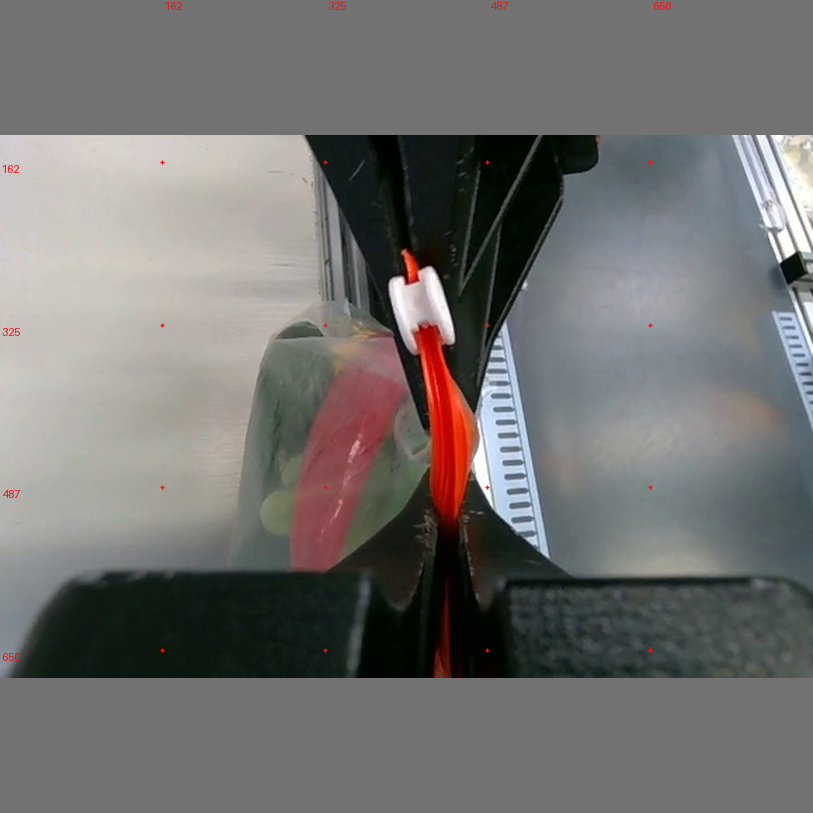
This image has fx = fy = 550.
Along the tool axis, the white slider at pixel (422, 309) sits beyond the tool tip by 0.005 m.
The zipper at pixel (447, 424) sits 0.041 m from the gripper's fingertips.
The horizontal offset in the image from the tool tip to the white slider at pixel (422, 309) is 0.004 m left.
